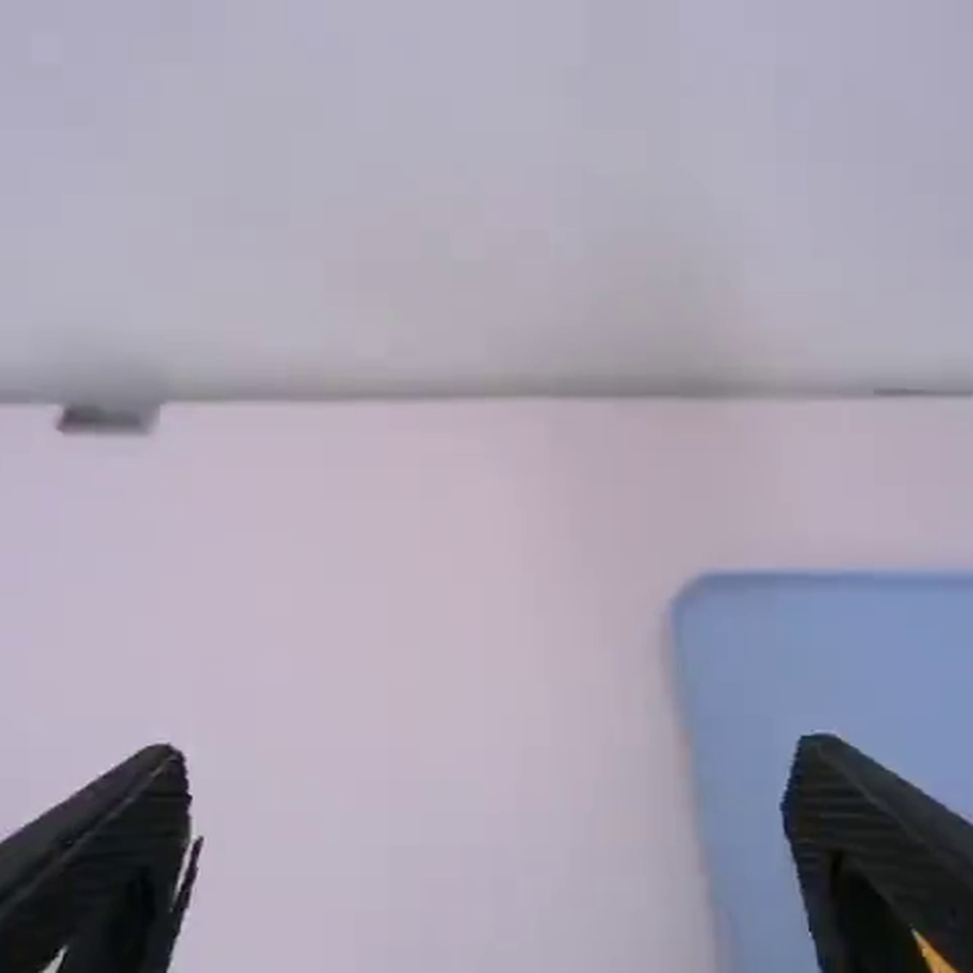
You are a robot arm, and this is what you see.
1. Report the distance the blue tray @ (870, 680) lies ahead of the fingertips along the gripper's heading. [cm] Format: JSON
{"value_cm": 26.8}
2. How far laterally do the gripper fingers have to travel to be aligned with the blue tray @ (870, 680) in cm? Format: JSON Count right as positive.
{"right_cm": 20.3}
